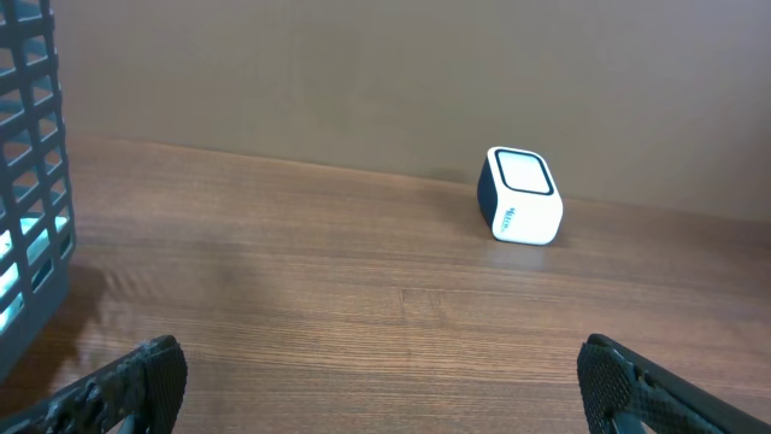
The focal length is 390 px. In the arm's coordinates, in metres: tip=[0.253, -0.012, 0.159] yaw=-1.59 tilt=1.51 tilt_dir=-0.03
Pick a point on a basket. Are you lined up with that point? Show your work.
Basket: pixel (46, 185)
Going straight down, the gripper lands: below the image
Error right in the image ~ -0.211 m
Error up in the image ~ 0.162 m
Image right, in the arm's axes = (cos(yaw), sin(yaw)) = (cos(-1.59), sin(-1.59)) = (-0.019, -1.000)
Image up, in the arm's axes = (-sin(yaw), cos(yaw)) = (1.000, -0.019)
Move = error right * image right + error up * image up = -0.211 * (-0.019, -1.000) + 0.162 * (1.000, -0.019) = (0.166, 0.208) m
Goal = tip + move = (0.253, -0.012) + (0.166, 0.208) = (0.419, 0.196) m
Length of the move = sqrt(0.166**2 + 0.208**2) = 0.266 m
Lined up (within 0.02 m)? 0.266 >= 0.02, so no
